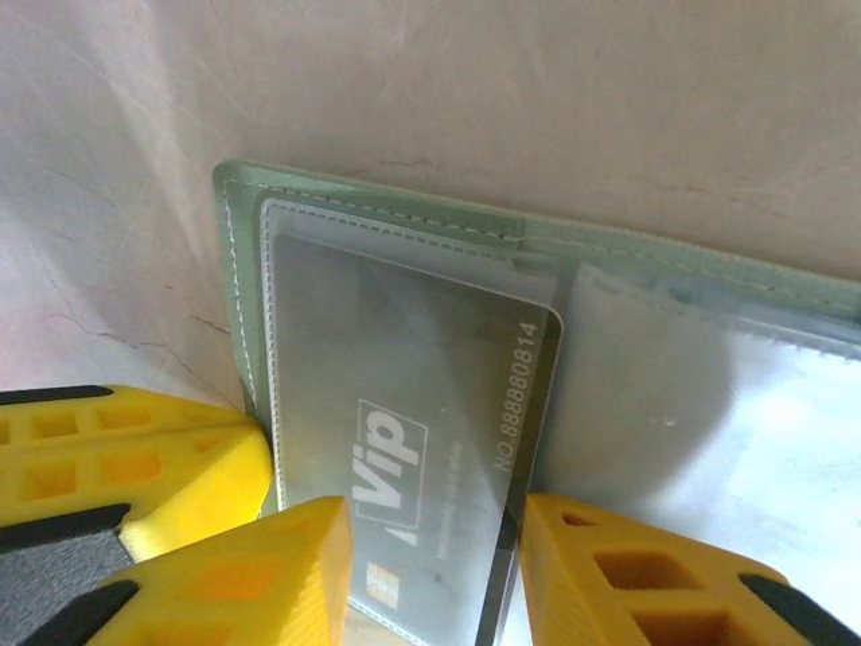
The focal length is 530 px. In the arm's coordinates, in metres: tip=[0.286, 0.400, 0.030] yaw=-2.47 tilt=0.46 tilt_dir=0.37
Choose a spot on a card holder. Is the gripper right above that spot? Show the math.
Card holder: at (351, 202)
Going straight down, the gripper lands at: (448, 500)
Error right in the image: about -0.017 m
Error up in the image: about 0.054 m
Image right, in the arm's axes = (cos(yaw), sin(yaw)) = (cos(-2.47), sin(-2.47)) = (-0.783, -0.622)
Image up, in the arm's axes = (-sin(yaw), cos(yaw)) = (0.622, -0.783)
Move = error right * image right + error up * image up = -0.017 * (-0.783, -0.622) + 0.054 * (0.622, -0.783) = (0.047, -0.032) m
Goal = tip + move = (0.286, 0.400) + (0.047, -0.032) = (0.333, 0.368) m
Length of the move = sqrt(0.047^2 + (-0.032)^2) = 0.057 m
Lined up (within 0.02 m)? 0.057 >= 0.02, so no
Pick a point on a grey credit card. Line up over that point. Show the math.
Grey credit card: at (404, 390)
Going straight down, the gripper lands at: (448, 500)
Error right in the image: about -0.008 m
Error up in the image: about 0.022 m
Image right, in the arm's axes = (cos(yaw), sin(yaw)) = (cos(-2.47), sin(-2.47)) = (-0.783, -0.622)
Image up, in the arm's axes = (-sin(yaw), cos(yaw)) = (0.622, -0.783)
Move = error right * image right + error up * image up = -0.008 * (-0.783, -0.622) + 0.022 * (0.622, -0.783) = (0.020, -0.012) m
Goal = tip + move = (0.286, 0.400) + (0.020, -0.012) = (0.306, 0.388) m
Length of the move = sqrt(0.020^2 + (-0.012)^2) = 0.023 m
Lined up before the move (within 0.02 m)? 0.023 >= 0.02, so no
